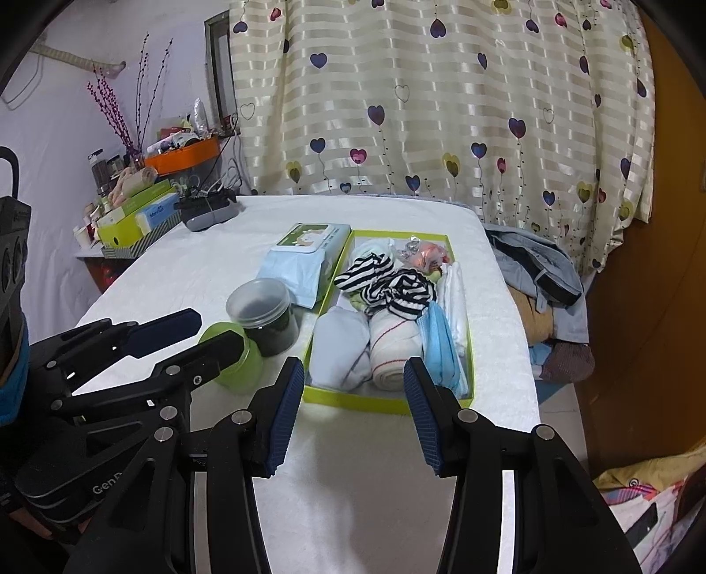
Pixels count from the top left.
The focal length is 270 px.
**Which of point <462, 362> and point <520, 165> is at the greater distance from the camera?**
point <520, 165>

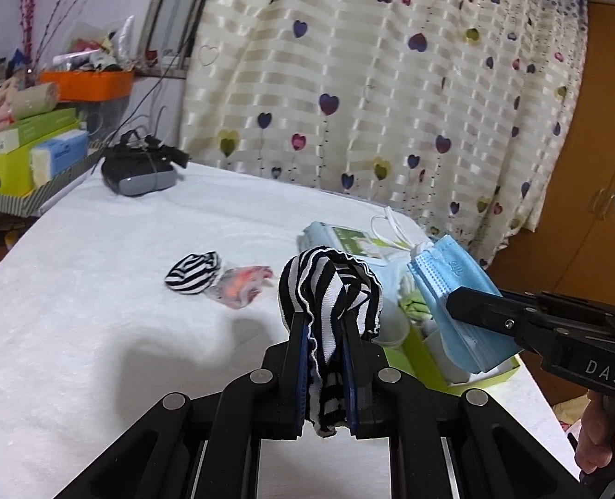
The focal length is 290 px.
**Which of point <451, 345> and point <288, 161> is at the greater distance from the camera?**
point <288, 161>

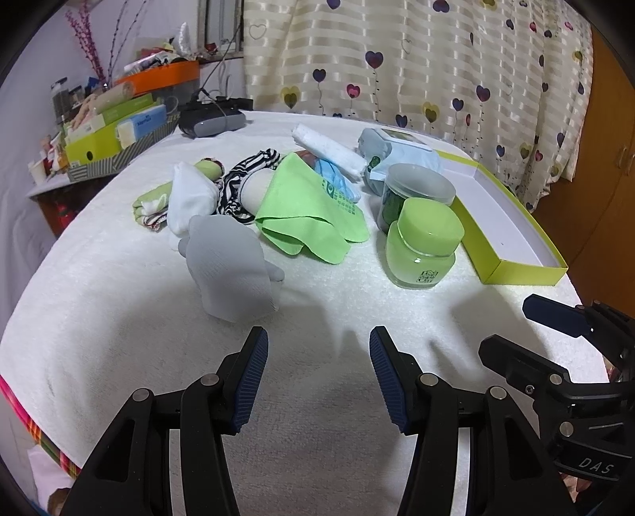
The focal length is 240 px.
**Which of point <234, 365> and point <399, 321> is at the greater distance from the camera?**
point <399, 321>

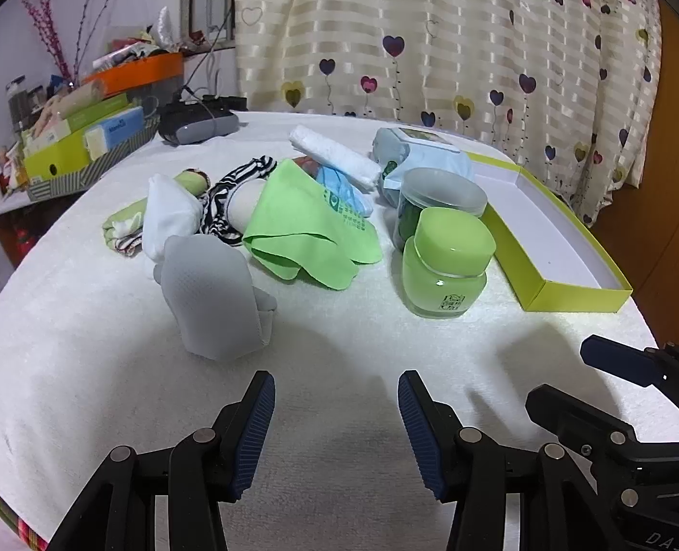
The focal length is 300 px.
**Which of point <306, 547> and point <236, 261> is at the greater distance from the camera?**
point <236, 261>

